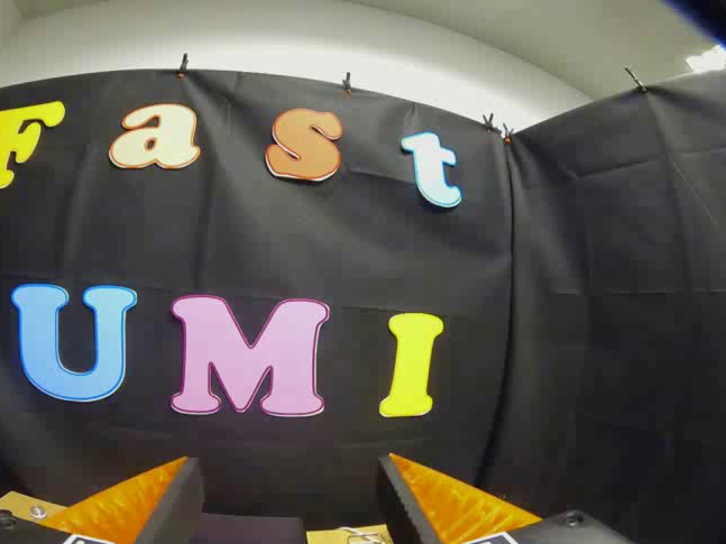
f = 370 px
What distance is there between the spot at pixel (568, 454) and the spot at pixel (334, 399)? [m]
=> 0.713 m
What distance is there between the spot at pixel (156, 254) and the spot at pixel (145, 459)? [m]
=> 0.552 m
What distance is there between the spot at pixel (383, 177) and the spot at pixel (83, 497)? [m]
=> 1.247 m
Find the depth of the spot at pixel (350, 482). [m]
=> 0.768 m
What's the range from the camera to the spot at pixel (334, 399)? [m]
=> 0.803 m
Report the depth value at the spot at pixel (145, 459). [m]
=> 0.619 m
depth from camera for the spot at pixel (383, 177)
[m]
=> 0.981 m
